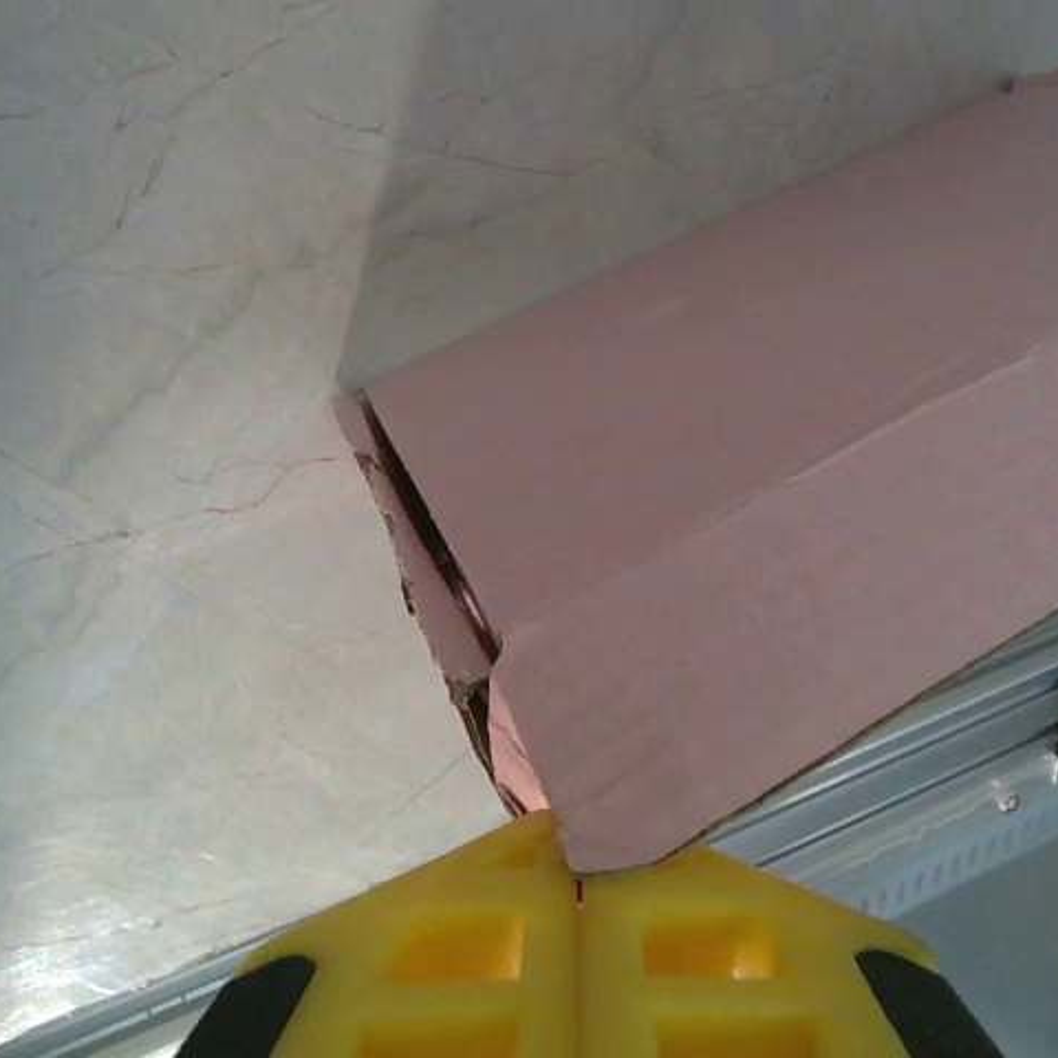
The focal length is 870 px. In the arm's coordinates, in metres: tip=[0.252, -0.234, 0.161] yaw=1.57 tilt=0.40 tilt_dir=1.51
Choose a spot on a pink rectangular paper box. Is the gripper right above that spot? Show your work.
Pink rectangular paper box: at (829, 508)
Where the gripper would land: (342, 428)
Offset right in the image ≈ 0.036 m
Offset up in the image ≈ 0.030 m (measured in the arm's xy plane; from this camera angle, the point appears below the landing spot)
Image right, in the arm's axes = (cos(yaw), sin(yaw)) = (cos(1.57), sin(1.57)) = (0.001, 1.000)
Image up, in the arm's axes = (-sin(yaw), cos(yaw)) = (-1.000, 0.001)
Move = offset right · image right + offset up · image up = 0.036 · (0.001, 1.000) + 0.030 · (-1.000, 0.001) = (-0.030, 0.036) m
Target = tip + move = (0.252, -0.234) + (-0.030, 0.036) = (0.222, -0.198) m
Distance to move = √((-0.030)² + 0.036²) = 0.047 m
Lined up (within 0.02 m)? 0.047 ≥ 0.02, so no
